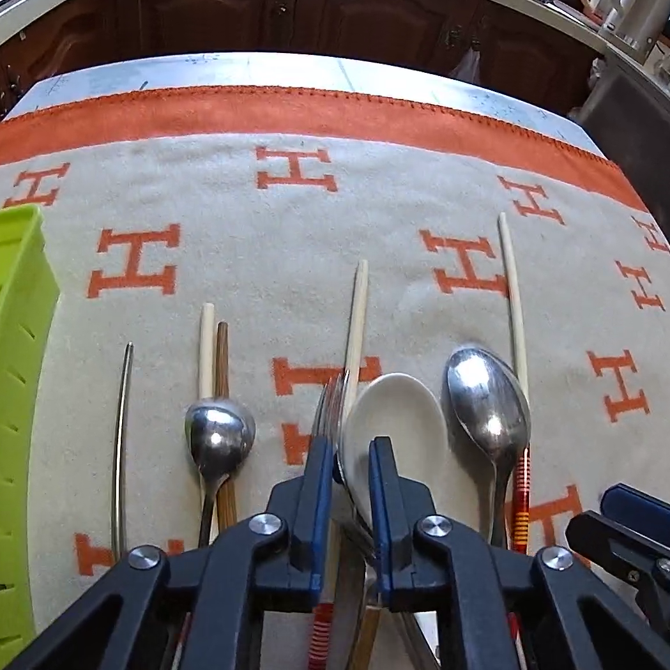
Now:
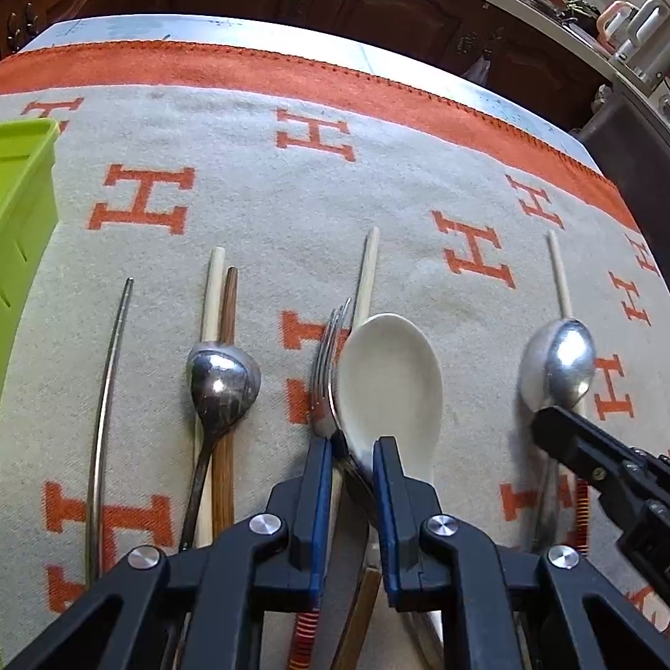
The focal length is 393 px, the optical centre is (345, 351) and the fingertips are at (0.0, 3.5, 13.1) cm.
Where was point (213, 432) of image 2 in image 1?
[214, 480]
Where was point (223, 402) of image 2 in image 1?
[221, 452]
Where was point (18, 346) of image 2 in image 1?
[38, 416]
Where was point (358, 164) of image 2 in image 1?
[341, 193]
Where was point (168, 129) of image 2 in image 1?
[152, 186]
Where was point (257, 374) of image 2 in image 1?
[252, 423]
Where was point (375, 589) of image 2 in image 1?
[375, 623]
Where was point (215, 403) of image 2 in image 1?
[214, 454]
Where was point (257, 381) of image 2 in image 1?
[251, 430]
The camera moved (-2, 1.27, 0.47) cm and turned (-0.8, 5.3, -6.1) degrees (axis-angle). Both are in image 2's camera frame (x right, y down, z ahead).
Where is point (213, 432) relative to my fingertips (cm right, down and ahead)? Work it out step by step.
In image 1: (214, 480)
Lens distortion: too large to triangulate
Depth by eye ≈ 11.8 cm
Right of the camera ≈ -4.2 cm
Down from the camera ≈ 2.6 cm
From the fingertips = (right, down, depth) − fingertips = (-4.2, 2.6, 11.8) − (0.0, 3.5, 13.1) = (-4.2, -0.9, -1.3) cm
Is that point where the fingertips would close? maybe
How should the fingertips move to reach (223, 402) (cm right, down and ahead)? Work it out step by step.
In image 1: (221, 452)
Lens distortion: too large to triangulate
Depth by eye ≈ 12.1 cm
Right of the camera = (x − centre x) × depth / focal length = (223 − 345) × 12.1 / 393 = -3.8 cm
Down from the camera = (y − centre y) × depth / focal length = (402 − 351) × 12.1 / 393 = 1.6 cm
From the fingertips = (right, down, depth) − fingertips = (-3.8, 1.6, 12.1) − (0.0, 3.5, 13.1) = (-3.8, -1.9, -1.0) cm
Is that point where the fingertips would close? no
